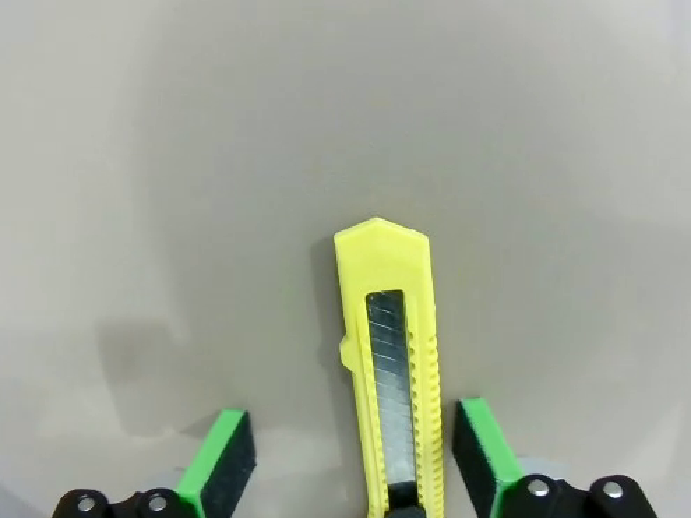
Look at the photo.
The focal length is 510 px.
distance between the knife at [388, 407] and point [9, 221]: 12.1 centimeters
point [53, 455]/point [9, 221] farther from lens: Point [53, 455]
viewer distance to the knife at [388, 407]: 13.7 centimeters
